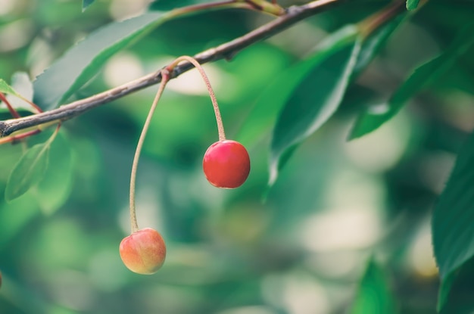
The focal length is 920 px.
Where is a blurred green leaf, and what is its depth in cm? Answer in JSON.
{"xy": [317, 97], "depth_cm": 34.3}
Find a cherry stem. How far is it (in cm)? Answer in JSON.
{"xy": [140, 146], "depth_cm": 28.2}
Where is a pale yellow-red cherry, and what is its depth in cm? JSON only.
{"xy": [143, 251], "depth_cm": 27.7}
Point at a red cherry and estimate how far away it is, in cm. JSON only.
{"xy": [226, 164], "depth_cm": 27.2}
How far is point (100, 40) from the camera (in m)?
0.325
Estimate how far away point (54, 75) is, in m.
0.323
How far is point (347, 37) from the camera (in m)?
0.356
